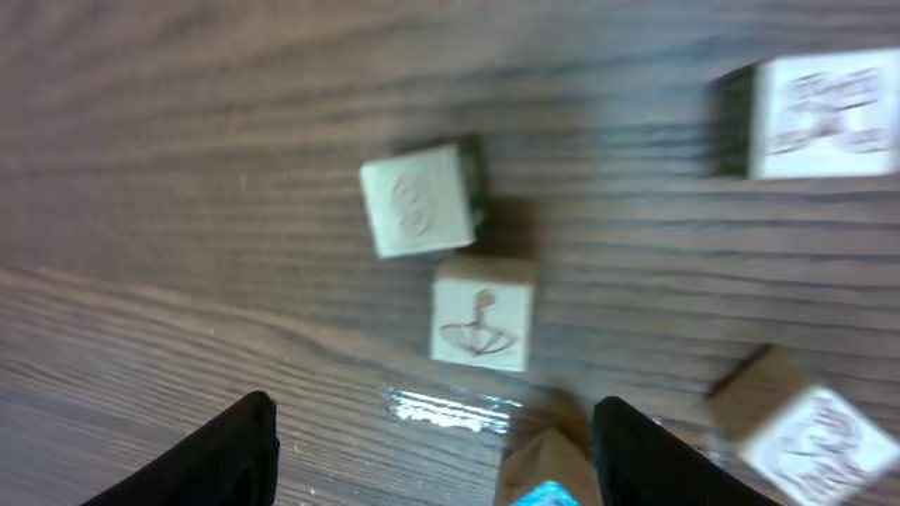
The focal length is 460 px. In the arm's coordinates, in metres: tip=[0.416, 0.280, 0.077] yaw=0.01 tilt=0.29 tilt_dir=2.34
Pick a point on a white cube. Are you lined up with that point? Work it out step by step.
White cube: at (483, 283)
Going straight down, the gripper lands at: (479, 326)
Gap right in the image ≈ 0.001 m
Gap up in the image ≈ 0.015 m
Image right, in the arm's axes = (cos(yaw), sin(yaw)) = (cos(0.01), sin(0.01)) = (1.000, 0.010)
Image up, in the arm's axes = (-sin(yaw), cos(yaw)) = (-0.010, 1.000)
Move = gap right × image right + gap up × image up = 0.001 × (1.000, 0.010) + 0.015 × (-0.010, 1.000) = (0.001, 0.015) m
Target = tip + move = (0.416, 0.280) + (0.001, 0.015) = (0.417, 0.295) m
Length of the move = √(0.001² + 0.015²) = 0.015 m
Lined up (within 0.02 m)? 0.015 < 0.02, so yes
